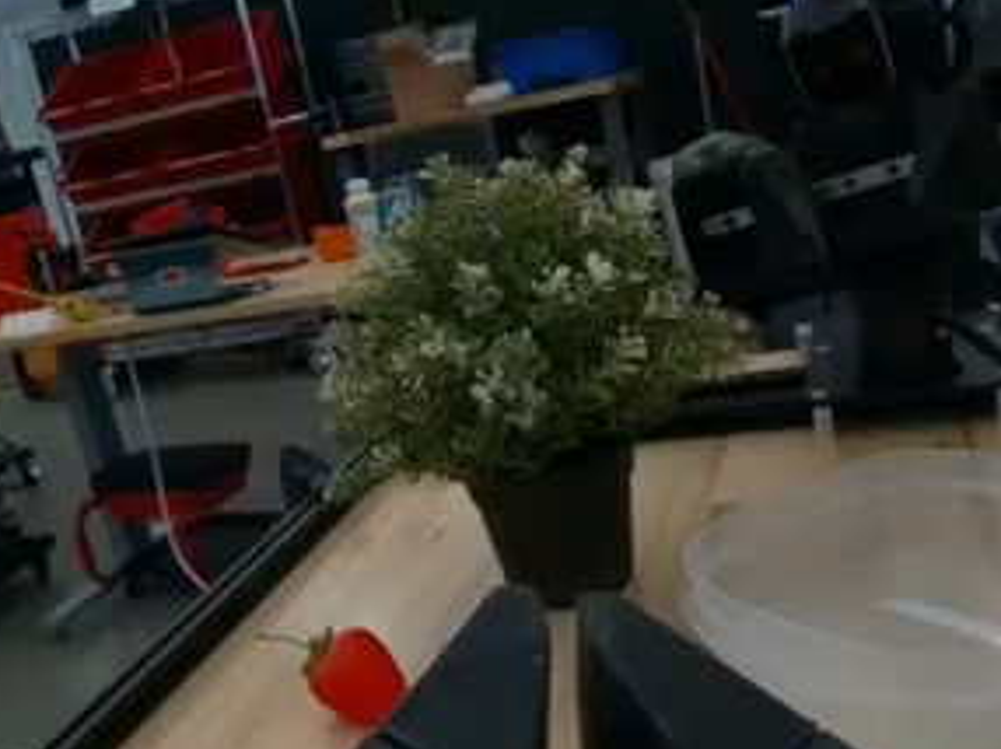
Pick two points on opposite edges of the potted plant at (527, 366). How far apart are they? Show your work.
Actual size ≈ 15.8 cm
Edge pixels: (458, 480), (635, 190)
Size in the image = sqrt((635 - 458)^2 + (480 - 190)^2) = 340 px
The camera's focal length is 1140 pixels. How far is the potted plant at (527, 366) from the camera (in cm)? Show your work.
Distance = focal length * actual size / size in the image = 1140 * 15.8 / 340 = 53.0 cm
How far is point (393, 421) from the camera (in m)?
0.534
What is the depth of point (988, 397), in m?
0.683
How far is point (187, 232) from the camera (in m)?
2.305
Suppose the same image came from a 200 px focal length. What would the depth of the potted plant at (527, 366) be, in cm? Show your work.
Distance = focal length * actual size / size in the image = 200 * 15.8 / 340 = 9.3 cm
